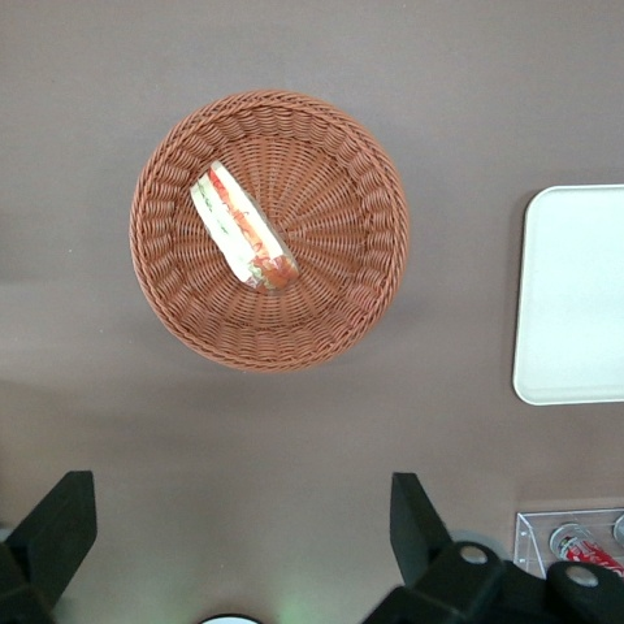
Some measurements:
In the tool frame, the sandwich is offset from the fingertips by 26 mm left, 82 mm up and 336 mm forward.
